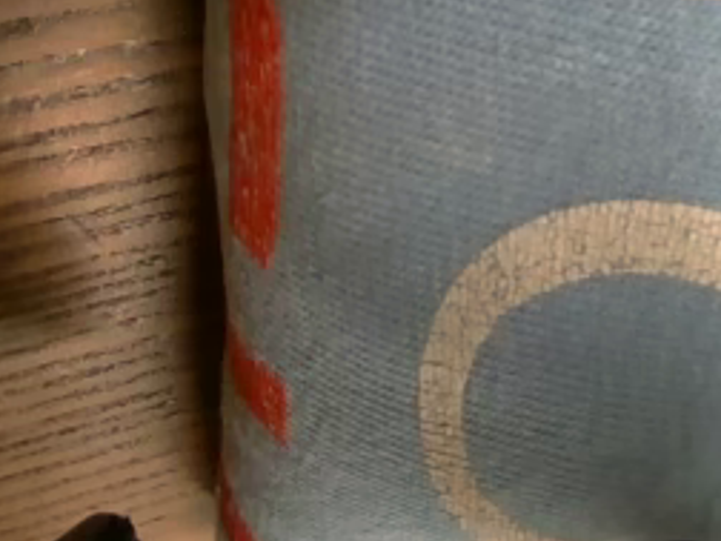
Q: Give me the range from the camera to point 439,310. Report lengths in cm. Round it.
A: about 8 centimetres
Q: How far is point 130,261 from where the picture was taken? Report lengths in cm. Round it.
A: about 10 centimetres
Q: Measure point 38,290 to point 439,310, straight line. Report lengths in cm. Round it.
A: about 5 centimetres
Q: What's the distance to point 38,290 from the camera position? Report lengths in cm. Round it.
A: about 10 centimetres
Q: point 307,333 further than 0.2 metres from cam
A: no
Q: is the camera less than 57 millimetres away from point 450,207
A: no
